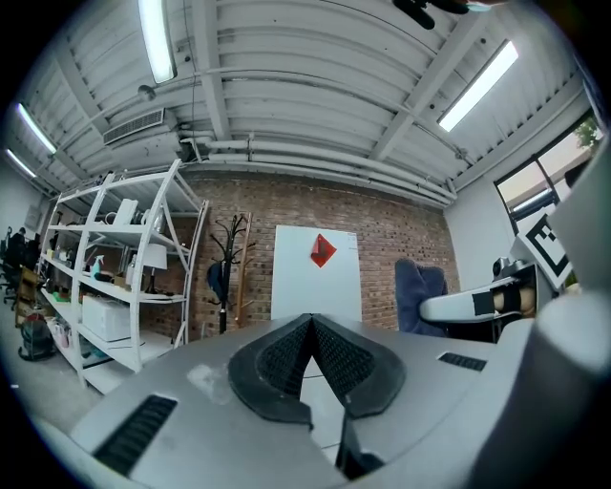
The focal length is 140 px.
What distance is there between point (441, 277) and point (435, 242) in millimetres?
2694

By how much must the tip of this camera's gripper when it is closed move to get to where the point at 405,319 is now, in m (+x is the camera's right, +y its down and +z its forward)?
(0.103, 0.033, 0.027)

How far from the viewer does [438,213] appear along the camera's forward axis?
2.242 m

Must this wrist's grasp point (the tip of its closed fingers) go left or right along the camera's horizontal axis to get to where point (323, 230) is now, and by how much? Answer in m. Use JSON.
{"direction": "right", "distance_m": 0.082}

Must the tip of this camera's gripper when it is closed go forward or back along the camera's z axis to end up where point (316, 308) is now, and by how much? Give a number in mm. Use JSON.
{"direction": "forward", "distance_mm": 625}

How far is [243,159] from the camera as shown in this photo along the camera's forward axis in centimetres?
138.2

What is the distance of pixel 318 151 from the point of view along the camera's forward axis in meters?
1.363

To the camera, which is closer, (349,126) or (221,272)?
(221,272)

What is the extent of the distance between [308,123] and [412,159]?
1610mm

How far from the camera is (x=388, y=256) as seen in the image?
1.663 metres

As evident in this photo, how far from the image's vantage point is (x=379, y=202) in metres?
1.903

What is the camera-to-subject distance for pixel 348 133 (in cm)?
148.8

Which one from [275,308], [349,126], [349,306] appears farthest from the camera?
[349,126]

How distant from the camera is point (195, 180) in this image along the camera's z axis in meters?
1.445

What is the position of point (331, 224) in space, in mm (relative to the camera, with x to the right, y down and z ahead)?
(264, -219, 1624)

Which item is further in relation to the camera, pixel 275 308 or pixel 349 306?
pixel 349 306

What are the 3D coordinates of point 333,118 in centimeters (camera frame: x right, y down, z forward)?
(28.2, -140.9, 131.7)

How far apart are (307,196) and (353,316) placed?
1373mm

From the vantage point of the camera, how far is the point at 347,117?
4.249ft

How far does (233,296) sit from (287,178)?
1.464 m

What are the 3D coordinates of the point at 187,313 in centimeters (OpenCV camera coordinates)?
(-105.9, 61.1, 97.9)

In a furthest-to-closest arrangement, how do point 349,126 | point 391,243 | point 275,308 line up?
1. point 391,243
2. point 349,126
3. point 275,308

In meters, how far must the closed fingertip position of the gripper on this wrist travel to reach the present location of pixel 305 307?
0.675

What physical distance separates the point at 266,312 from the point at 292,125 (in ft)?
6.641

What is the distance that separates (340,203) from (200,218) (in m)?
1.572

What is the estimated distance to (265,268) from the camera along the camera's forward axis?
1334 mm

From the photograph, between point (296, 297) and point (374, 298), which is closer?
point (296, 297)
